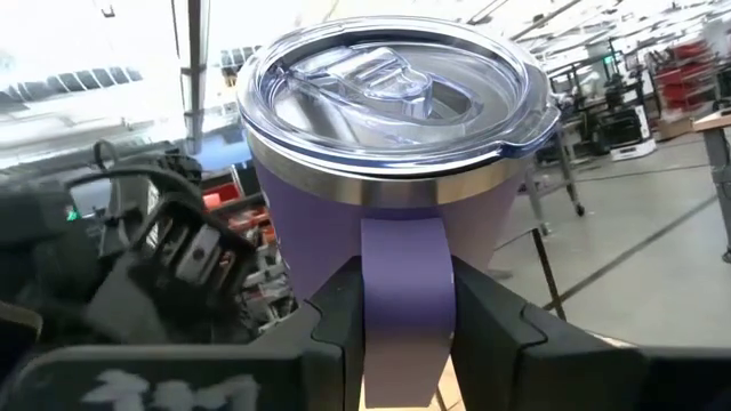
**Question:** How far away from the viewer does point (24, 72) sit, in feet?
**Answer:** 10.7

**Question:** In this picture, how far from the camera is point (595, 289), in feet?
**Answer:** 7.5

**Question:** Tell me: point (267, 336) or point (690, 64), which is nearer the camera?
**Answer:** point (267, 336)

